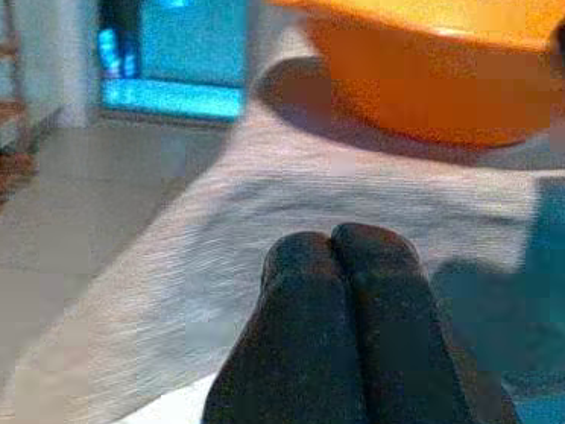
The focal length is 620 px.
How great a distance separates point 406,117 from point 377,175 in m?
0.04

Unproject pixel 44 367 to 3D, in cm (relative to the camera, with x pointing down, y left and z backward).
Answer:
(6.2, 9.6, -25.2)

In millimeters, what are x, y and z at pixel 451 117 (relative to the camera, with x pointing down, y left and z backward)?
(-39, -69, -253)

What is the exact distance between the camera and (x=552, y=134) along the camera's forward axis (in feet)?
0.96

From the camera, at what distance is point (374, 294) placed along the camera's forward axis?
0.07m

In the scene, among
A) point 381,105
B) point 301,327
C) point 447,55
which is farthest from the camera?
point 381,105

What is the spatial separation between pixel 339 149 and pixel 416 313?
18.7cm

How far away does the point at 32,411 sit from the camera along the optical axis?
9.79 inches

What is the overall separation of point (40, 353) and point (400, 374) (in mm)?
228

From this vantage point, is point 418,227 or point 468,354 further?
point 418,227

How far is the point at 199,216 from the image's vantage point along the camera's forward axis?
239mm

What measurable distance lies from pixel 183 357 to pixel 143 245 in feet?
0.16

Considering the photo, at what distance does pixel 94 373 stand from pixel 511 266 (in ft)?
0.55

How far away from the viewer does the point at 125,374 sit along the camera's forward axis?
9.56 inches

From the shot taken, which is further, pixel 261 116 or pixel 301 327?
pixel 261 116

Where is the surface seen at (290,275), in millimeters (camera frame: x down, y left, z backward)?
(8, -1, -77)

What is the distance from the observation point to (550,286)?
0.799 ft

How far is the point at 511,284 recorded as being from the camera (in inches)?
9.65

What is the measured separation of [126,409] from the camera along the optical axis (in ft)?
0.80

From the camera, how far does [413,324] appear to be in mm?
70

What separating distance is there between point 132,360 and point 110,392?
0.048 feet

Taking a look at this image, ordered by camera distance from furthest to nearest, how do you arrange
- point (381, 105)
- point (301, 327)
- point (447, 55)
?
point (381, 105), point (447, 55), point (301, 327)

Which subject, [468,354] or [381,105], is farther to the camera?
[381,105]
